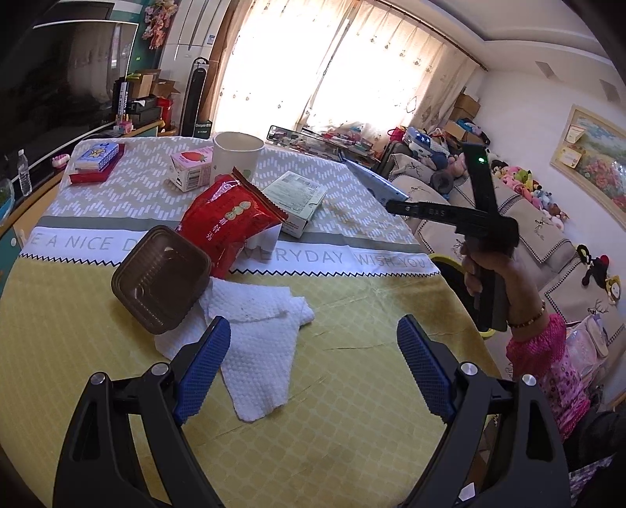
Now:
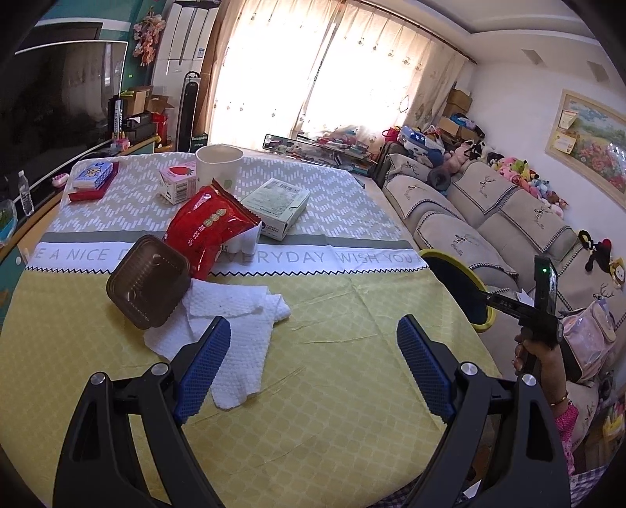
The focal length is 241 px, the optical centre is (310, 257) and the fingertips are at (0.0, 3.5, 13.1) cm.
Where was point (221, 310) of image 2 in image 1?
[243, 313]
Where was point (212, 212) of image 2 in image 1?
[235, 204]
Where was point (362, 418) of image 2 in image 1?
[385, 426]
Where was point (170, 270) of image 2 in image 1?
[184, 265]
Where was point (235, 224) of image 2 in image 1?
[261, 220]
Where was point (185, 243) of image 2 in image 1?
[203, 237]
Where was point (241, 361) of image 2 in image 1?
[266, 370]
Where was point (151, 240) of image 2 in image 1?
[164, 231]
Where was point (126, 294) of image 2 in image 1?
[133, 291]
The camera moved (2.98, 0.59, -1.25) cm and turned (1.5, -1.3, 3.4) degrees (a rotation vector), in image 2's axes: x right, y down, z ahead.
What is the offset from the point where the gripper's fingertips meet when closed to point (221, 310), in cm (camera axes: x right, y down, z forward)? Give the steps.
Match in image 1: (243, 313)
Lens distortion: too large to triangulate
Depth ≈ 18.8 cm
Right of the camera ≈ -7.5 cm
Down from the camera ≈ 4.4 cm
From the fingertips = (right, down, depth) − fingertips = (-7.5, 4.4, 18.8) − (0.0, 3.5, 13.1) = (-7.5, 0.9, 5.7) cm
Between the fingers? no
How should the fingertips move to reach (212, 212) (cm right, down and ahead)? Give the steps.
Match in image 1: (235, 204)
Lens distortion: too large to triangulate
Depth ≈ 21.2 cm
Right of the camera ≈ -9.3 cm
Down from the camera ≈ -4.3 cm
From the fingertips = (right, down, depth) − fingertips = (-9.3, -4.3, 21.2) − (0.0, 3.5, 13.1) = (-9.3, -7.8, 8.1) cm
Between the fingers? no
